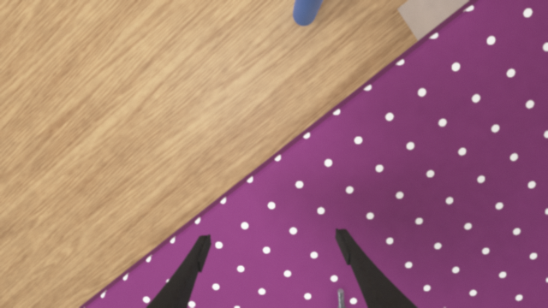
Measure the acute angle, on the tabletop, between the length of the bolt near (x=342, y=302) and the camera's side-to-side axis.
84 deg
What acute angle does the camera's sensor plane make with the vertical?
78 deg
